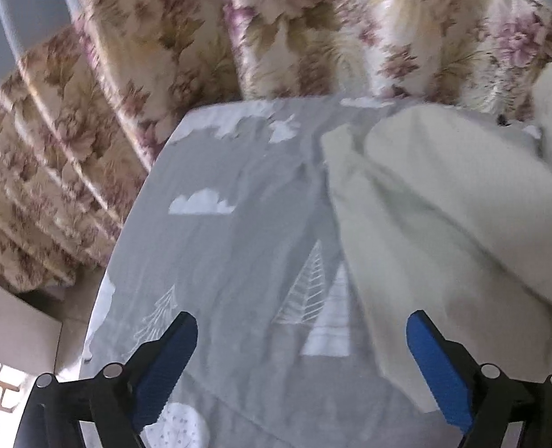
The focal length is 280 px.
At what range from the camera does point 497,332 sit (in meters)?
0.162

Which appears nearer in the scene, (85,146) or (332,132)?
(332,132)

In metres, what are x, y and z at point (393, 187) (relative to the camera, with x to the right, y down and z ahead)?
(0.120, -0.039, 0.263)

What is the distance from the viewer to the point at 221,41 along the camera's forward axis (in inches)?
16.83

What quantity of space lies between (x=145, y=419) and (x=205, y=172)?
29.3 cm

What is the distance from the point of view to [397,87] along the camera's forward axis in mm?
359

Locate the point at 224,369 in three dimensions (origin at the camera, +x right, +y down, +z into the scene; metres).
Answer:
(-0.041, 0.111, 0.189)

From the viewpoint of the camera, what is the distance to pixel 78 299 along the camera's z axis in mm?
1050

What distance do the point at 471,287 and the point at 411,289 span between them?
5.9 centimetres

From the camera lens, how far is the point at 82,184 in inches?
24.78

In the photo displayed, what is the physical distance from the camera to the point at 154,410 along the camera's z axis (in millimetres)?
67

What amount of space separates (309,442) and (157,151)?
1.514ft

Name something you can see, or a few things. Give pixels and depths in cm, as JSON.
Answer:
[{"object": "large cream garment", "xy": [456, 231], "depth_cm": 22.5}, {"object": "grey printed bed sheet", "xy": [246, 244], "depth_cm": 25.2}]

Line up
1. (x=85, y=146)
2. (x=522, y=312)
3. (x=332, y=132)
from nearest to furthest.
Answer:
(x=522, y=312) < (x=332, y=132) < (x=85, y=146)

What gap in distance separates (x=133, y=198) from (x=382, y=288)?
0.651 meters

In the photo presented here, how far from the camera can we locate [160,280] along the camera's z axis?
0.803ft

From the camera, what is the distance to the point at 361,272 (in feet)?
0.718

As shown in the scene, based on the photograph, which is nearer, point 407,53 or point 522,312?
point 522,312
